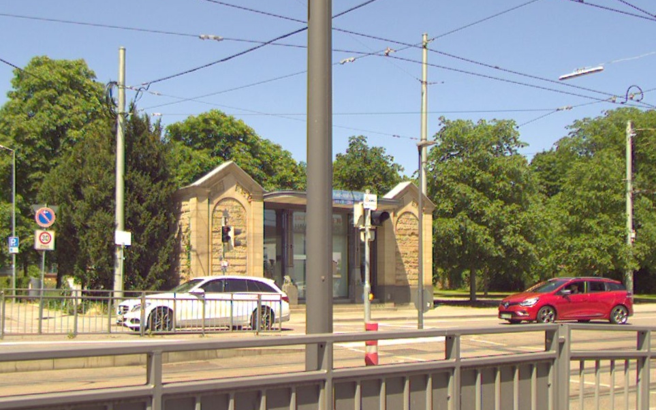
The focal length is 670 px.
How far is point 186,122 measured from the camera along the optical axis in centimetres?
4453

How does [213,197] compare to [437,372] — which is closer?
[437,372]

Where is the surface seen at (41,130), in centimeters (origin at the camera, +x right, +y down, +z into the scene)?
(-1587, -402, 3587)

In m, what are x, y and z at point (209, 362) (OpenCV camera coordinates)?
(-1.96, 2.50, 10.79)

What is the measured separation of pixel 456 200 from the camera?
3411cm

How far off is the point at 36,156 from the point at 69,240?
13.7m

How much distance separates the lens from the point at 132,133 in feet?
77.9

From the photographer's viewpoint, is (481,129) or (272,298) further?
(481,129)

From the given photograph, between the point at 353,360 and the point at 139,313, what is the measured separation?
7034 mm

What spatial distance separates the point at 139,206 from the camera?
23105mm

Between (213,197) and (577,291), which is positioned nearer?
(577,291)

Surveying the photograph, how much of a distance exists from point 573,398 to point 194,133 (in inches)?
1550

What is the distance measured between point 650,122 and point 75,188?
153ft

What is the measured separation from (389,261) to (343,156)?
46.5ft

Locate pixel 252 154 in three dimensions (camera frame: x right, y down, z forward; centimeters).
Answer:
(-511, -317, 4456)

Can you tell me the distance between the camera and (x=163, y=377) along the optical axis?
354 inches

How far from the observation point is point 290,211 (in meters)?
27.4

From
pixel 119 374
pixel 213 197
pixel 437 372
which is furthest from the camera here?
pixel 213 197

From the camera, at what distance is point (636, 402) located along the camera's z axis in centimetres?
792

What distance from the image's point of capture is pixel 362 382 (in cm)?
908

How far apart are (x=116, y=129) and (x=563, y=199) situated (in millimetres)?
30113

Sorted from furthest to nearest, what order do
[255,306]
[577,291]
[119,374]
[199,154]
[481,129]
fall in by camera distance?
1. [199,154]
2. [481,129]
3. [577,291]
4. [255,306]
5. [119,374]

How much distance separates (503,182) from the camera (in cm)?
3374
